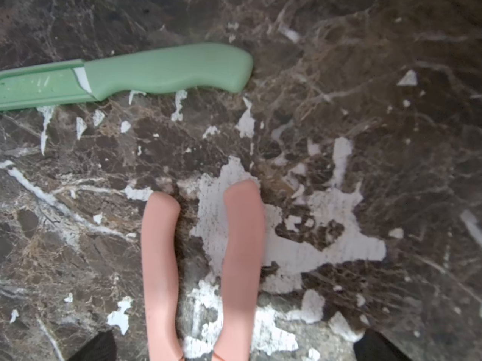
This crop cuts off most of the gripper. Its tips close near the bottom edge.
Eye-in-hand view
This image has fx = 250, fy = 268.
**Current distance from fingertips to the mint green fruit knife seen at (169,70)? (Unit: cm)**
11.7 centimetres

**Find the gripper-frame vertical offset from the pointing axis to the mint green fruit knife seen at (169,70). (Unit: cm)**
up: 8.6 centimetres

